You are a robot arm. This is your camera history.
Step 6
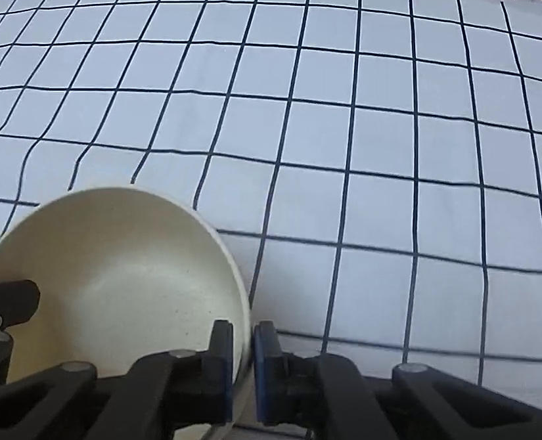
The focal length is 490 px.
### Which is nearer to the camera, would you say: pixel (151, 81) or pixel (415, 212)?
pixel (415, 212)

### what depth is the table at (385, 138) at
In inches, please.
11.0 inches

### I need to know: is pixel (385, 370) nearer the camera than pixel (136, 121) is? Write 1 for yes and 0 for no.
1

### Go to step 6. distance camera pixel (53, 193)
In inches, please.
10.8 inches

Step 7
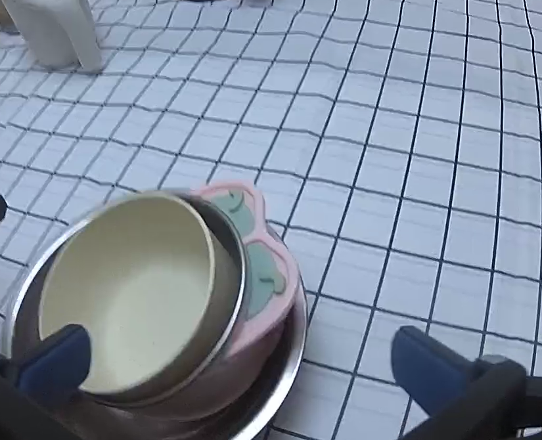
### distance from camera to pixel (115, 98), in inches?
19.0 inches

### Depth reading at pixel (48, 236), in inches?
15.2 inches

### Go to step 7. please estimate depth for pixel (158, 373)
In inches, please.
8.1 inches

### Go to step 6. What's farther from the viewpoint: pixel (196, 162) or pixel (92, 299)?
pixel (196, 162)

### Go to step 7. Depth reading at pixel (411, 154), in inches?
15.6 inches

